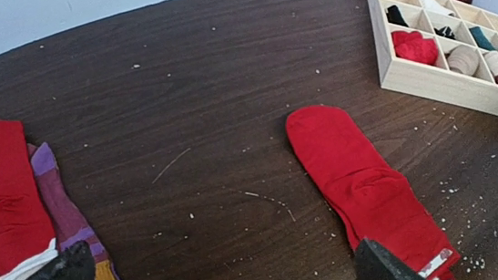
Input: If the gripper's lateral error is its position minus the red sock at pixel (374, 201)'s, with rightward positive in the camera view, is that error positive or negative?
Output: negative
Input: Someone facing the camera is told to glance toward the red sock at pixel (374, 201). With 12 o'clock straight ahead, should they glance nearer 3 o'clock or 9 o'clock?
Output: 9 o'clock
